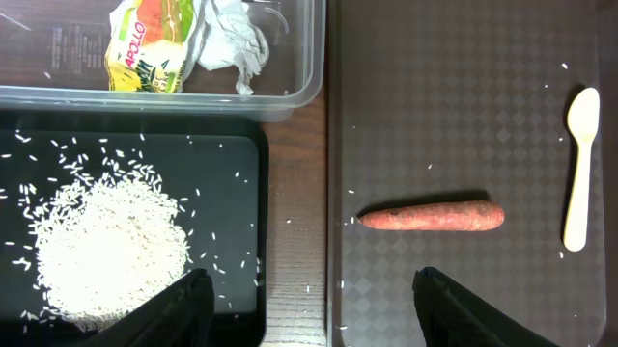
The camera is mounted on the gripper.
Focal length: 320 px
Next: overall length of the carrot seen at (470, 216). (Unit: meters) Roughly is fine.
0.12
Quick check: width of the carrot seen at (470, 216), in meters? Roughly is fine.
0.02
